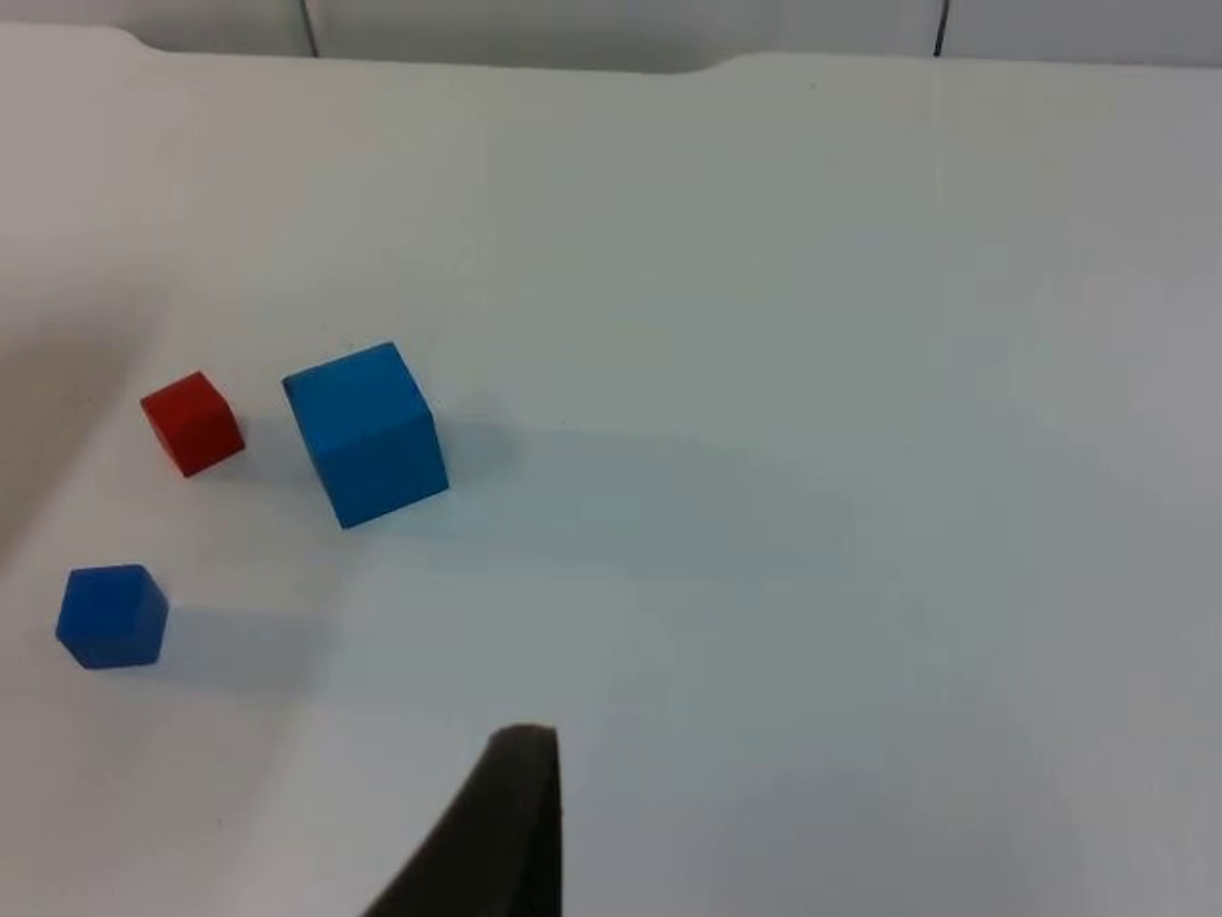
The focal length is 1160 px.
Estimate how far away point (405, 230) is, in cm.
62.3
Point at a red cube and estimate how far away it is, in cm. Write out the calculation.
Pixel: (193, 423)
Endpoints: (173, 382), (214, 464)
Size in the image = sqrt((214 - 173)^2 + (464 - 382)^2) = 92 px
Real size ≈ 3.9 cm
Depth = focal length * real size / size in the image = 1160 * 3.9 / 92 = 49.2 cm
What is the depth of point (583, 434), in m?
0.52
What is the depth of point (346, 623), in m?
0.46
